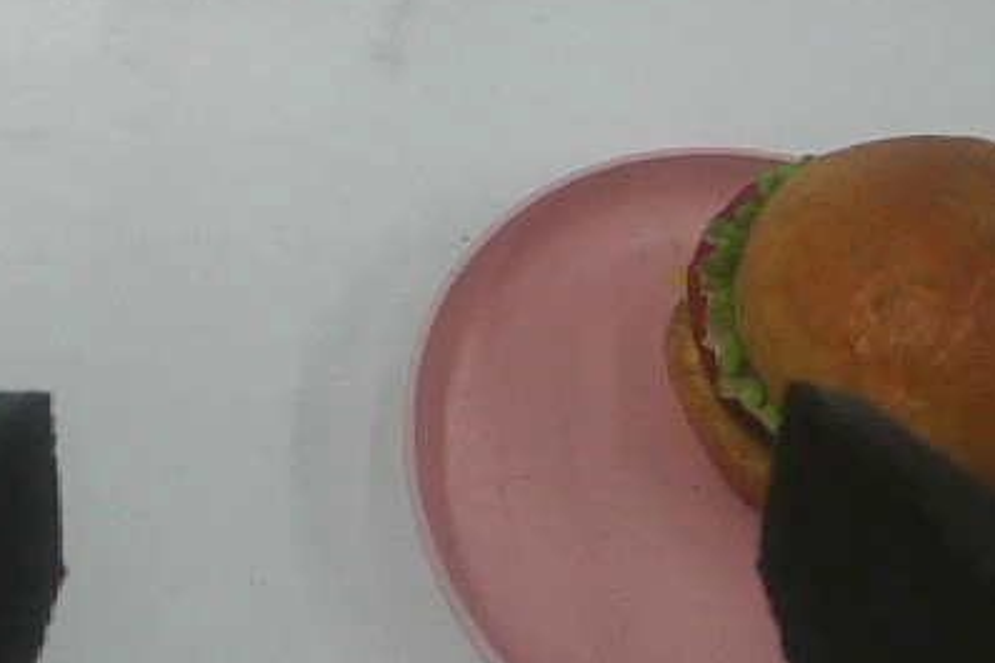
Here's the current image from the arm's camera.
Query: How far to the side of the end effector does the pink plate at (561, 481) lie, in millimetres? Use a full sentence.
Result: The horizontal offset in the image from the tool tip to the pink plate at (561, 481) is 50 millimetres right.
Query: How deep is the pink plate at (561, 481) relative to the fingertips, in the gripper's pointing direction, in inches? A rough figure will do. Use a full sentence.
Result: The forward offset of the pink plate at (561, 481) from the gripper's fingertips along the gripper's pointing direction is 9 inches.
